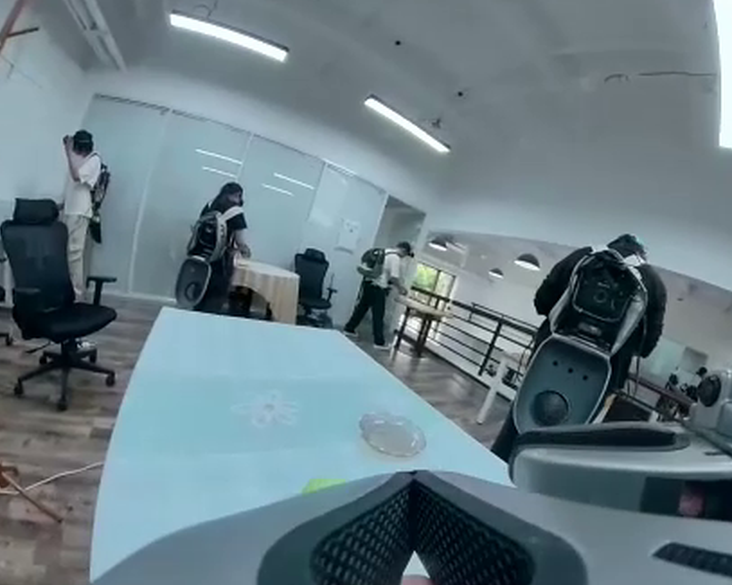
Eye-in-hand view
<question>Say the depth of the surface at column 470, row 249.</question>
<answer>Approx. 205.7 inches.</answer>
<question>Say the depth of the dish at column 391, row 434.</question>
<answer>Approx. 22.2 inches.</answer>
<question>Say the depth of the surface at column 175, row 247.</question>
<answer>Approx. 123.3 inches.</answer>
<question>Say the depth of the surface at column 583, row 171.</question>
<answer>Approx. 108.9 inches.</answer>
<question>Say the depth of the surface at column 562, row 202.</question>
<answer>Approx. 118.3 inches.</answer>
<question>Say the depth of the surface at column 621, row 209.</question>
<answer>Approx. 92.4 inches.</answer>
